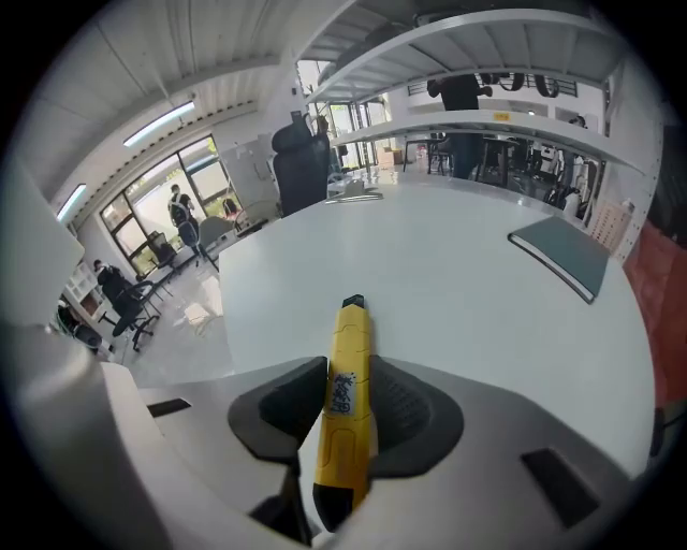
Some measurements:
Which one's further back, the spot at x=218, y=182 or the spot at x=362, y=286? spot at x=218, y=182
Can you estimate how far the spot at x=294, y=343 is from the spot at x=234, y=165? [cm] Round it. 495
Distance between the spot at x=412, y=294 and the spot at x=492, y=351 please
[cm] Round it. 12
